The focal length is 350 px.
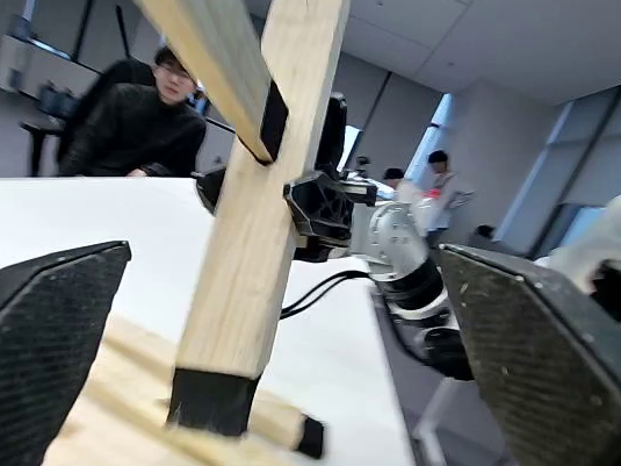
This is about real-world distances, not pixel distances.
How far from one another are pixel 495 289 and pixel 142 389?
0.26 m

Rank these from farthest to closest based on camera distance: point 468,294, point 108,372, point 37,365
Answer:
point 108,372 → point 468,294 → point 37,365

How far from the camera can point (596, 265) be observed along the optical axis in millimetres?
299

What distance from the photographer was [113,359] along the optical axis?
0.880 feet

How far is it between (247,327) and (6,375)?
117 mm

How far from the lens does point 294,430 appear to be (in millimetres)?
295

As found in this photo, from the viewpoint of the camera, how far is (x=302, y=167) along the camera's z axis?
6.91 inches

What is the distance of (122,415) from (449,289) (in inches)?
9.42

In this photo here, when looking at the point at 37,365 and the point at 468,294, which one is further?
the point at 468,294

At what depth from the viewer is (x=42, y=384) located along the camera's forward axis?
0.06 metres

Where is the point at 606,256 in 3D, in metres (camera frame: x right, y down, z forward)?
(0.233, 0.018, 0.292)

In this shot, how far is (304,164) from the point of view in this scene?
176 mm

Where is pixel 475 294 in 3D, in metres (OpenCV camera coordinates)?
(0.037, 0.014, 0.082)

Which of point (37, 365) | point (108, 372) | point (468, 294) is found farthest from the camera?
point (108, 372)

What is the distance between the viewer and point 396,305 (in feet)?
1.15

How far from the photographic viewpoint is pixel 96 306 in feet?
0.25

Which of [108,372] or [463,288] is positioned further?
[108,372]

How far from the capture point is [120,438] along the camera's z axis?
0.21 m

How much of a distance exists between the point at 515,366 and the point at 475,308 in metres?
0.01

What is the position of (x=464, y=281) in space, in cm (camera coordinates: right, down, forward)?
(3.7, 1.2, 8.6)

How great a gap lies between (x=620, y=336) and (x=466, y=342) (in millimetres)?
30

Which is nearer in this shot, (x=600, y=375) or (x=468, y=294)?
(x=600, y=375)

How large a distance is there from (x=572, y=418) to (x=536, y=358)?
0.01 meters
